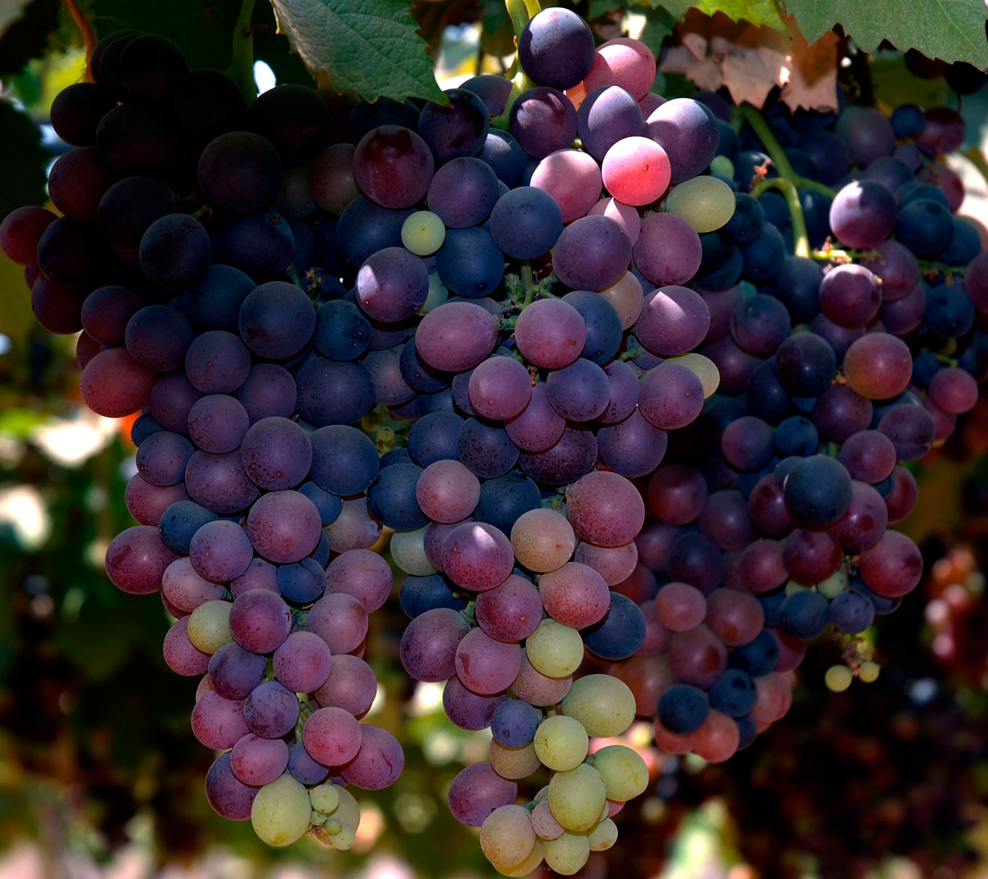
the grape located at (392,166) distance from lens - 400 mm.
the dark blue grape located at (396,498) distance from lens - 405 mm.
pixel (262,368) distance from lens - 411 mm.
